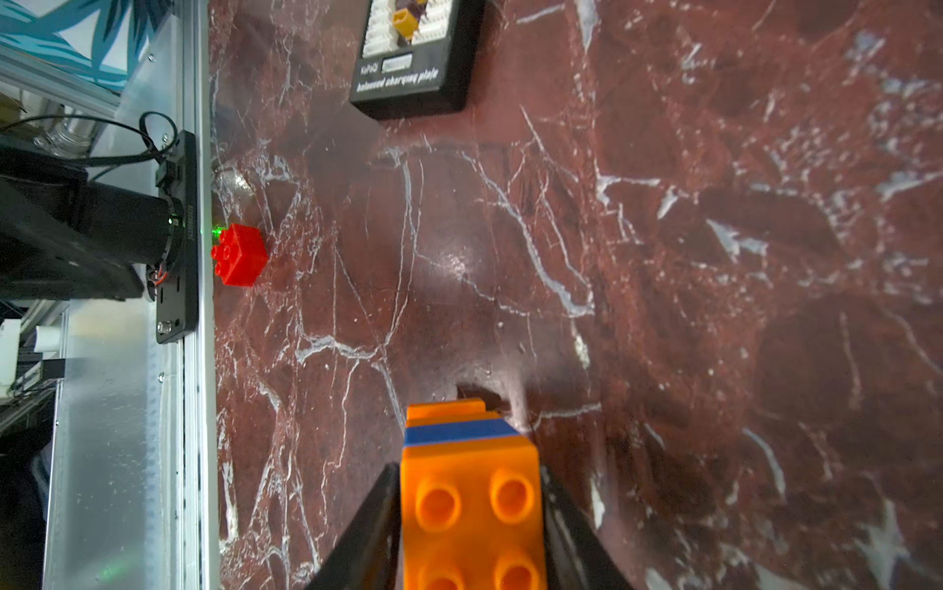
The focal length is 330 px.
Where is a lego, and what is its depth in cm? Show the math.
Pixel: (469, 472)
Edge pixels: (401, 498), (539, 493)
Size in pixels = √((539 − 401)² + (498 − 493)²) = 138 px
True size ≈ 3.1 cm
Depth = focal length × true size / size in pixels = 330 × 3.1 / 138 = 7.4 cm
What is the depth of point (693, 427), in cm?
10.4
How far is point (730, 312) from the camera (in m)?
0.101
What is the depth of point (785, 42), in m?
0.099
